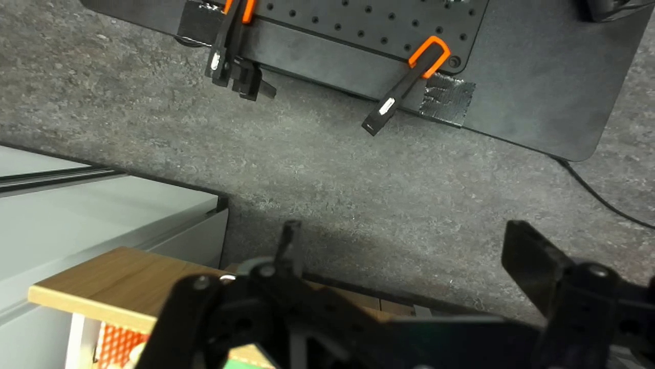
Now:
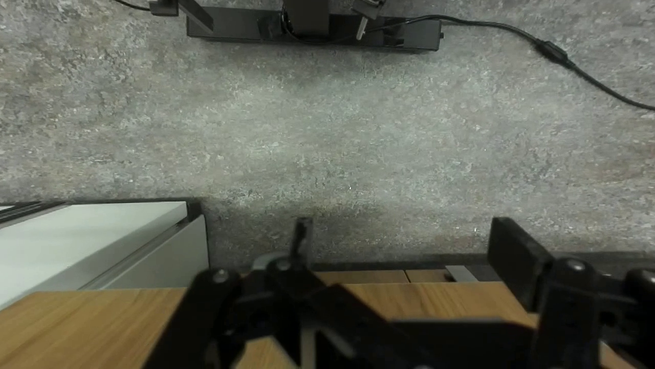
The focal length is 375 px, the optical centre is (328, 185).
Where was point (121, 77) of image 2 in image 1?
[193, 82]
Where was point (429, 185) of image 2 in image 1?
[420, 233]
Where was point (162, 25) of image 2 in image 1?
hidden
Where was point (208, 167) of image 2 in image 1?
[241, 171]
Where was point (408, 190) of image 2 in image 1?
[401, 233]
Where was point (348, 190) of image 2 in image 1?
[351, 219]
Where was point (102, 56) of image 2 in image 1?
[183, 62]
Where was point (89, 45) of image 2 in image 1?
[175, 52]
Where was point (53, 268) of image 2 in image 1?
[120, 229]
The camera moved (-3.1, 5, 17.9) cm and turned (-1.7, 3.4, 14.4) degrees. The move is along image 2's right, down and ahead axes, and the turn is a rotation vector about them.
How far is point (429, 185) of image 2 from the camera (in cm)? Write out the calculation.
Same point in image 1: (420, 233)
Lens distortion: small
Without the rotation = (420, 233) rotated by (1.7, -3.4, -14.4) degrees = (404, 200)
Parallax in x = 404 − 429 = -25 px
Pixels from centre = 404 − 328 = 76 px
Depth = (focal length × move right − pixels from centre × move ahead) / parallax = (375 × (-3.1) − 76 × 17.9) / (-25) = (-1162.5 − 1360.4) / (-25) = -2522.9 / (-25) = 100.9 cm
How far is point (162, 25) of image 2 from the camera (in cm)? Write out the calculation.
Same point in image 1: hidden, so can't triangulate
Estimated depth ≈ 98.8 cm
